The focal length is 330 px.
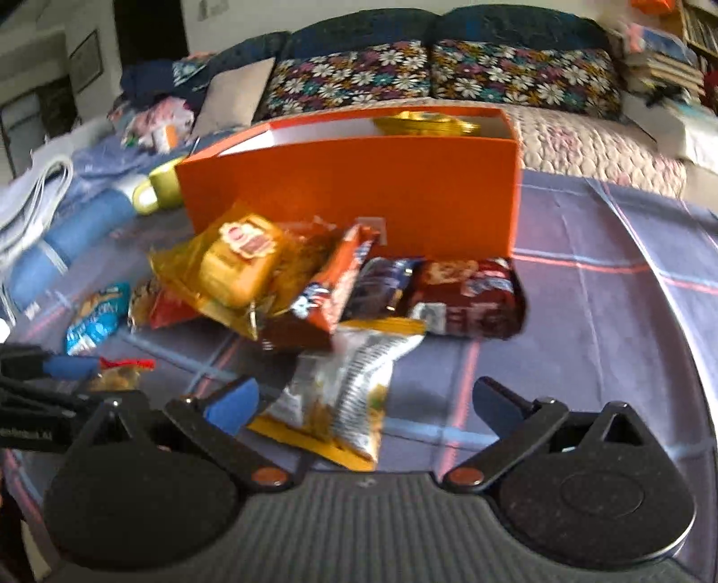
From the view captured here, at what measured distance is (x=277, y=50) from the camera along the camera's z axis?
4.181 feet

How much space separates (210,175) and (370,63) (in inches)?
47.88

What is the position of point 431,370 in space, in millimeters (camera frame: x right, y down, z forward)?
(33, 39, 175)

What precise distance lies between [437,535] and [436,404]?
0.121m

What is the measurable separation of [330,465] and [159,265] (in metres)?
0.146

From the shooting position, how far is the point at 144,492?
41 mm

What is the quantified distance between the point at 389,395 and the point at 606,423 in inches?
4.47

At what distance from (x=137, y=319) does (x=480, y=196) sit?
0.268 meters

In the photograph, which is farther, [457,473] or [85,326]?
[85,326]

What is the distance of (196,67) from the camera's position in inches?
50.21

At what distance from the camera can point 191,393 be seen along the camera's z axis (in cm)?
17.7

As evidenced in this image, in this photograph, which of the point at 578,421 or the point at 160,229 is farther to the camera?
the point at 160,229

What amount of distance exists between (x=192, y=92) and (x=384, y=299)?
1.781 meters

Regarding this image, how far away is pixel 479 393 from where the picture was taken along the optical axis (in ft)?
0.390

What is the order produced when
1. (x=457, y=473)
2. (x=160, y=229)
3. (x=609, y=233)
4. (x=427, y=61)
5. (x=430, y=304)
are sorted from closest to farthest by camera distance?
1. (x=457, y=473)
2. (x=430, y=304)
3. (x=609, y=233)
4. (x=160, y=229)
5. (x=427, y=61)

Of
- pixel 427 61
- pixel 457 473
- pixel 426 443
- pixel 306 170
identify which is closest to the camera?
pixel 457 473

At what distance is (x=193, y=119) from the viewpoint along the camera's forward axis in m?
1.300

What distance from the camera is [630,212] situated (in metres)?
0.293

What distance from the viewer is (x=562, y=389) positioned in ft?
0.494

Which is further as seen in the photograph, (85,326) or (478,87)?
(478,87)

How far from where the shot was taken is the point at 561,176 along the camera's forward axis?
37.8 centimetres

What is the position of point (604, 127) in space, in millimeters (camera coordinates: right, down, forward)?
(674, -489, 692)

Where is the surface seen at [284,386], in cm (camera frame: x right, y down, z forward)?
(-4.8, 4.9, 17.7)
